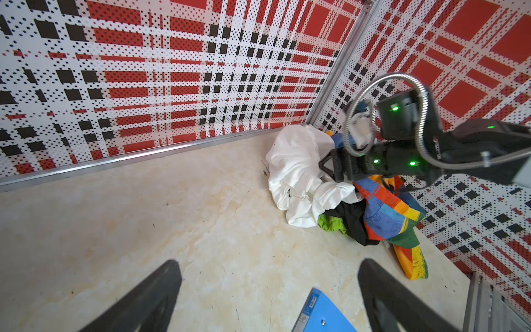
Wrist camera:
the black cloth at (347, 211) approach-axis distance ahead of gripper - 29 centimetres
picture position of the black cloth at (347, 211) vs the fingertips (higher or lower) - higher
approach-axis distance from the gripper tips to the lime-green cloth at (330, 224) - 30 centimetres
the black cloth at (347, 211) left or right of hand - right
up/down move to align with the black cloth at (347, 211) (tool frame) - down 21 centimetres
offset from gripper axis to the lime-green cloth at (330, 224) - right 17 centimetres, then down 26 centimetres
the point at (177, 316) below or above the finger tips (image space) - below
